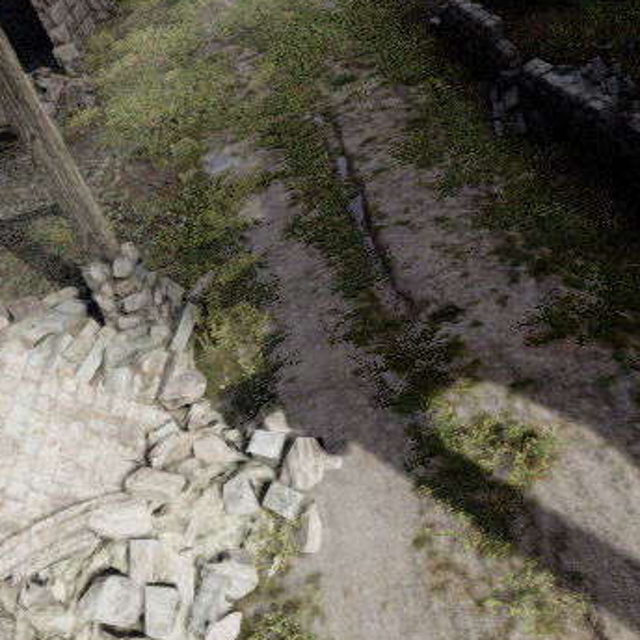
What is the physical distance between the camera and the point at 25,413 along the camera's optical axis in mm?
5081

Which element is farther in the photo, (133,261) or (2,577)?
(133,261)

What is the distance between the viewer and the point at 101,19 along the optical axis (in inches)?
784

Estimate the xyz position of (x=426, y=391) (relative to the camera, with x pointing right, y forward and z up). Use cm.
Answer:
(99, 558, -69)

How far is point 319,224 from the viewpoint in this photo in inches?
320

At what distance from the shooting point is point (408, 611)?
4091mm

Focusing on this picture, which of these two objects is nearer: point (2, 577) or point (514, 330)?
point (2, 577)

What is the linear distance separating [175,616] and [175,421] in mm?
1909

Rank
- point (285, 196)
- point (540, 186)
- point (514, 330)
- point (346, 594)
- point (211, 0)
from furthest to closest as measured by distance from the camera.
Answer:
point (211, 0) > point (285, 196) > point (540, 186) > point (514, 330) > point (346, 594)

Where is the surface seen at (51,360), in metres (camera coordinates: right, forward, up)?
(-3.06, 6.58, -0.47)

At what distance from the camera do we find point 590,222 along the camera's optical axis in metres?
6.94

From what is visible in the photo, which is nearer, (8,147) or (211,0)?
(8,147)

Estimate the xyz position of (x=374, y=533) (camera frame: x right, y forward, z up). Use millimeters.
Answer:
(427, 4600, -1689)

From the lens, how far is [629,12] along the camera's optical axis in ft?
33.3

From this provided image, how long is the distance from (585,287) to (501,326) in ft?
3.01

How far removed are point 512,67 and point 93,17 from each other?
15.6 meters

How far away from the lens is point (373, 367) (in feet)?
19.6

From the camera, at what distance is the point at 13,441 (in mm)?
4917

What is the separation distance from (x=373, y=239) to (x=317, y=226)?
2.68 ft

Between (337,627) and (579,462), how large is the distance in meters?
2.24

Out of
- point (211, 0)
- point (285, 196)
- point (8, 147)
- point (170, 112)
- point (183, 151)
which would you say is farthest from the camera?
point (211, 0)

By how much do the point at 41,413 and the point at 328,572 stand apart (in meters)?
2.89

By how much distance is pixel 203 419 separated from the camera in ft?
19.8
